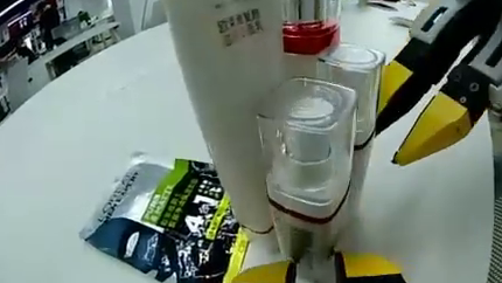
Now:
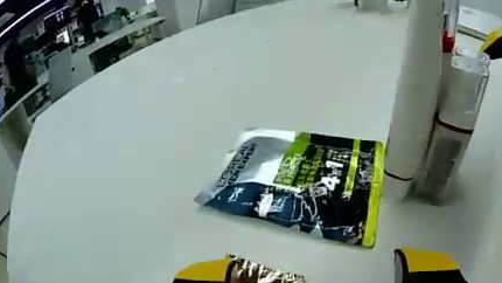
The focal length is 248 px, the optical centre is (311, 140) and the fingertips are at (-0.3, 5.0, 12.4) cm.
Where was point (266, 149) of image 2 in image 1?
[146, 178]
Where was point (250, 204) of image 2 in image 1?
[119, 243]
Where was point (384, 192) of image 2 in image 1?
[250, 238]
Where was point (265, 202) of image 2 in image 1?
[131, 242]
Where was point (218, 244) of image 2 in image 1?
out of view
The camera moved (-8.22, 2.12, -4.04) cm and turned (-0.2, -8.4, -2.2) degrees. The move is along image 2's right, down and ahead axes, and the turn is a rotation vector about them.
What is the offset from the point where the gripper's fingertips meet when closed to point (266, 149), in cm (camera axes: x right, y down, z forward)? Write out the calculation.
Match in image 1: (146, 178)
Lens distortion: too large to triangulate
Depth by eye: about 25.6 cm
Right of the camera = (x - centre x) * depth / focal length = (266 - 311) * 25.6 / 248 = -4.6 cm
Down from the camera = (y - centre y) * depth / focal length = (149 - 140) * 25.6 / 248 = 0.9 cm
Offset = (right, down, depth) - fingertips = (-4.6, 0.9, 25.6) - (-0.3, 5.0, 12.4) = (-4.3, -4.1, 13.2) cm
Would the fingertips close on that exact spot? no
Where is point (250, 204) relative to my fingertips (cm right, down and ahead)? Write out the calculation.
Match in image 1: (119, 243)
Lens distortion: too large to triangulate
Depth by eye: about 20.3 cm
Right of the camera: about -5.2 cm
Down from the camera: about 5.5 cm
Offset = (right, down, depth) - fingertips = (-5.2, 5.5, 20.3) - (-0.3, 5.0, 12.4) = (-4.9, 0.5, 7.9) cm
Would the fingertips close on that exact spot? no
